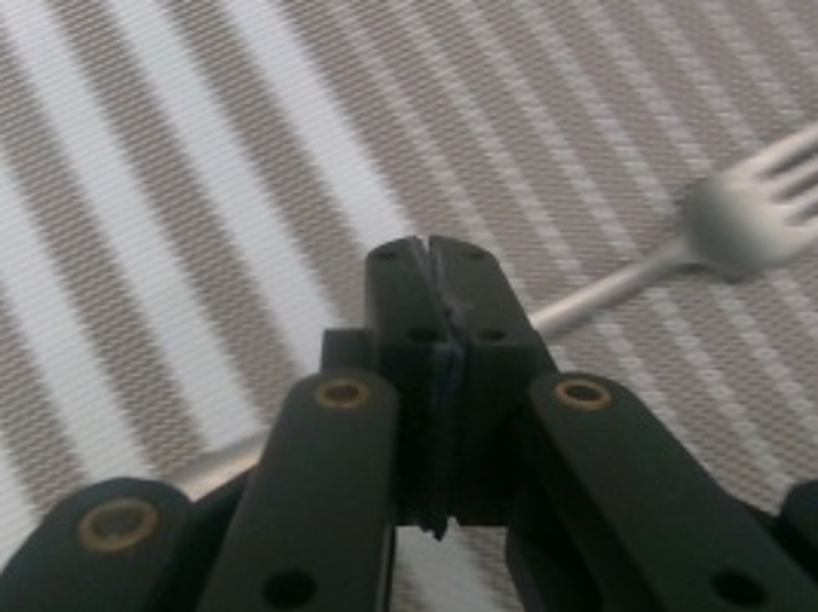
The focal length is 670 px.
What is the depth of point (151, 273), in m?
0.130
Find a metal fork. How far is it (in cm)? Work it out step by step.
Pixel: (785, 182)
Opposite edges: (728, 169), (777, 264)
Size in pixels = sqrt((777 - 728)**2 + (264 - 169)**2) = 107 px
Actual size ~ 2.3 cm
Depth = focal length * actual size / size in pixels = 670 * 2.3 / 107 = 14.4 cm
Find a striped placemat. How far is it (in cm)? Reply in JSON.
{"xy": [10, 221], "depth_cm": 13.2}
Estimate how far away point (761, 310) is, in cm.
13.4
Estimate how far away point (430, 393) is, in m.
0.087
